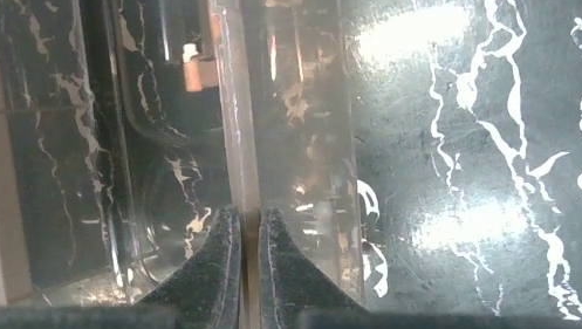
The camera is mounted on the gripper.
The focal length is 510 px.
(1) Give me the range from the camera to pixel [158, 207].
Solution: About 35.5 cm.
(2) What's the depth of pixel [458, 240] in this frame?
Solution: About 32.4 cm.
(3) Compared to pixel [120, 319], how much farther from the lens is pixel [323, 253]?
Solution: About 28.4 cm.
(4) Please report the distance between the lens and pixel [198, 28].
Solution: About 33.4 cm.
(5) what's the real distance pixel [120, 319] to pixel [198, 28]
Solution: About 32.2 cm.
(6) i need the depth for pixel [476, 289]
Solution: About 32.6 cm.
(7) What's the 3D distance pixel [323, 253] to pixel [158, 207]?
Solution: About 12.2 cm.
